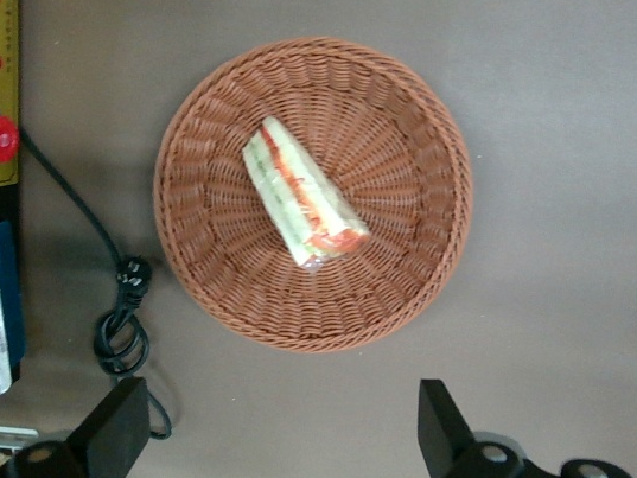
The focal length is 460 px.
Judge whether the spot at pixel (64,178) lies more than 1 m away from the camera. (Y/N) N
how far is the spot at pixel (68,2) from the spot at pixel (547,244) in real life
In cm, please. Around 54.0 cm.
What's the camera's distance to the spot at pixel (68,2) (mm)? Around 441 mm.
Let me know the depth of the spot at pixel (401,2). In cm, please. Around 43.3 cm.
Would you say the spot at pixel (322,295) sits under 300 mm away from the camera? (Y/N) N
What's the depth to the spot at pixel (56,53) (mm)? Roughly 452 mm from the viewpoint.
